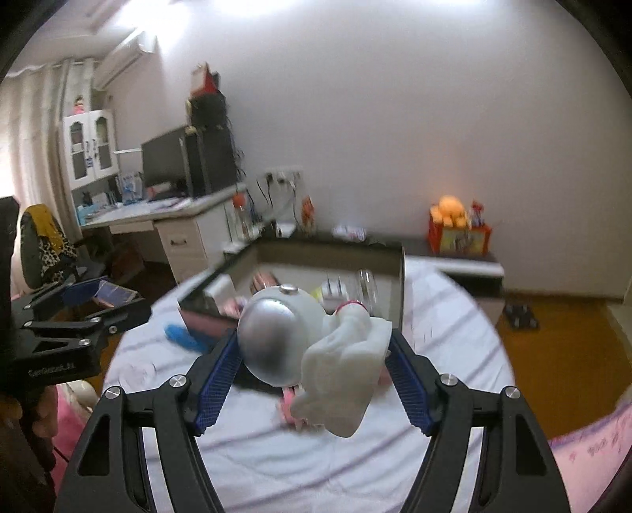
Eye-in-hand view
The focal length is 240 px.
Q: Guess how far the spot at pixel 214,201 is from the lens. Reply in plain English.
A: Around 1.13 meters.
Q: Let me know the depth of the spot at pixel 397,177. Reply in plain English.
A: Approximately 1.20 meters.
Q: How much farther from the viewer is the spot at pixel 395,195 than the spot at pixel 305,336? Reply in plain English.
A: Close to 1.15 meters.
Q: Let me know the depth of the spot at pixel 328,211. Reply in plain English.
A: Roughly 1.40 meters.
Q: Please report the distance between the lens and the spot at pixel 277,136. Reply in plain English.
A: Looks like 1.24 meters.
